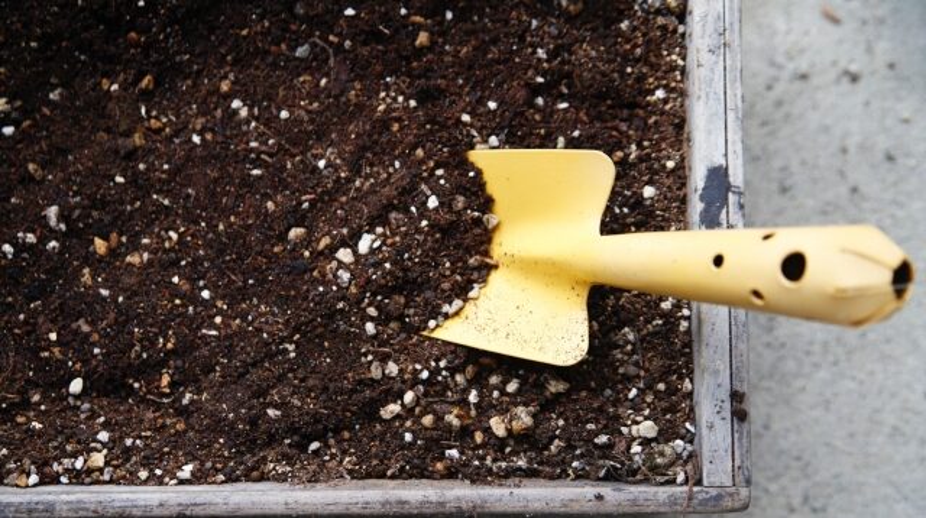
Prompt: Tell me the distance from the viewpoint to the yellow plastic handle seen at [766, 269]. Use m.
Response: It's about 0.464 m away.

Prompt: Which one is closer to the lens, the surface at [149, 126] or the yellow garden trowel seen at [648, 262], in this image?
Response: I'd say the yellow garden trowel seen at [648, 262].

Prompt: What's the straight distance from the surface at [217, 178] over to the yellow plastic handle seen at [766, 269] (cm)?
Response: They're about 28.5 cm apart.

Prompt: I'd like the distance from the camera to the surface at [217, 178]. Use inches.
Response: About 24.8 in from the camera.

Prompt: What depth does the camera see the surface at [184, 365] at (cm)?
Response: Somewhere near 62.7 cm.

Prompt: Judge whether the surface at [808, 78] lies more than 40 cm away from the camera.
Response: Yes.

